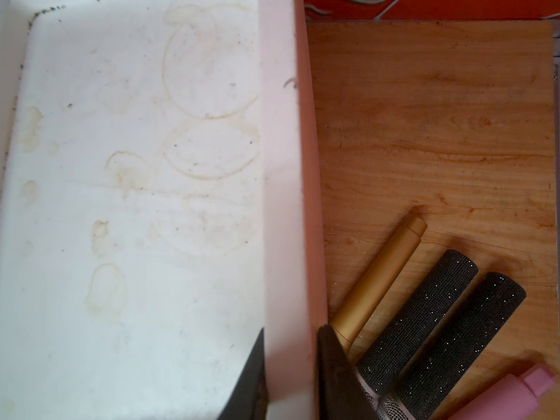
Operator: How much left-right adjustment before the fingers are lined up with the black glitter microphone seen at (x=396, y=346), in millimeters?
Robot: Right: 120 mm
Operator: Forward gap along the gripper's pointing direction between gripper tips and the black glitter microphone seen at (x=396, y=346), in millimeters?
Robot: Roughly 128 mm
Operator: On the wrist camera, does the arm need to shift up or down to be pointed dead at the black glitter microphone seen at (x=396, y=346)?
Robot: Down
